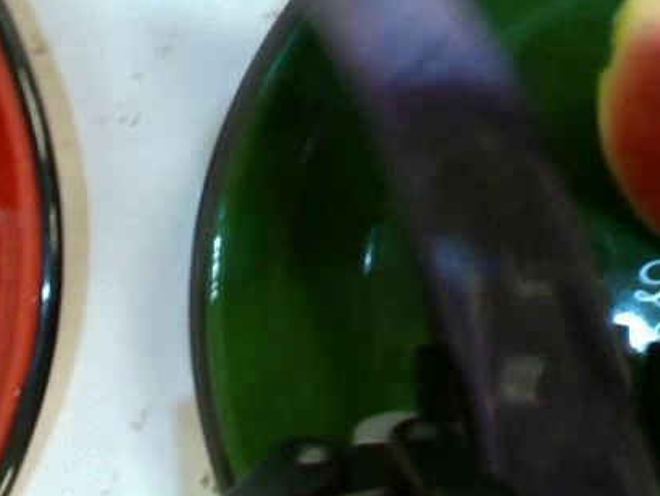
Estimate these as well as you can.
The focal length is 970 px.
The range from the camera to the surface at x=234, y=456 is 20.8cm.
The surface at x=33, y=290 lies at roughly 21.1cm from the camera.
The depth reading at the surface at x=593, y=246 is 22.6cm.
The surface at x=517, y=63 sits 22.7cm from the camera.
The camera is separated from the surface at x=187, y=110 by 24.2cm.
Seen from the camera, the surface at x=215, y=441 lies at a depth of 21.0cm.
